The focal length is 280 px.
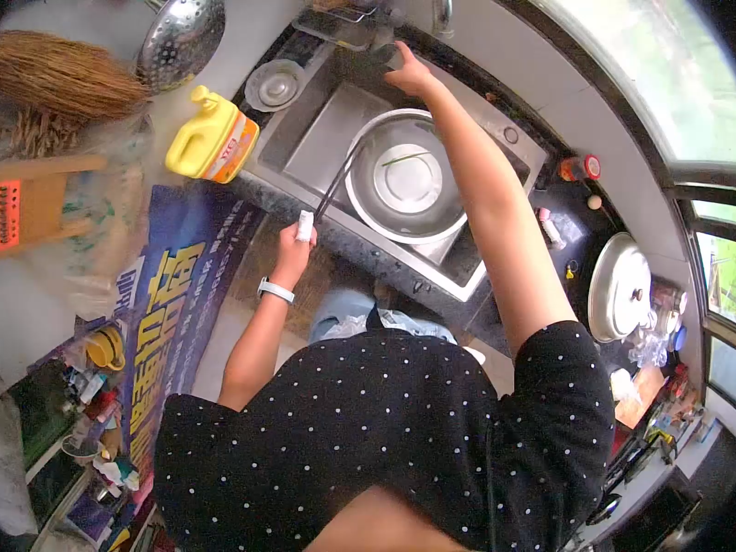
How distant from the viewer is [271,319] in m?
0.419

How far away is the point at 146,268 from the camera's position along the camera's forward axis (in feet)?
1.615

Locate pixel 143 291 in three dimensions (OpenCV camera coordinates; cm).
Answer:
(-53.5, 3.9, 51.7)

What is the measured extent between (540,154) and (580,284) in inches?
14.77

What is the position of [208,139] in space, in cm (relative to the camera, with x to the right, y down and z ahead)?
(-25.1, -21.8, 35.7)

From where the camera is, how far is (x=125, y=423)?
0.572 m

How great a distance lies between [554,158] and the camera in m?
0.562

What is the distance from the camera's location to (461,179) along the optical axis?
1.025ft

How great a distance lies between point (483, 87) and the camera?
1.686 ft

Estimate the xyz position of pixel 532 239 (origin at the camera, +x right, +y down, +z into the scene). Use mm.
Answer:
(160, -35, 240)

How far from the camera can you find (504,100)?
51.2 cm

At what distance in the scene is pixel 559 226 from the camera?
23.99 inches

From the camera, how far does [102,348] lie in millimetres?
418

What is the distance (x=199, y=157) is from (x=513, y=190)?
0.442 meters
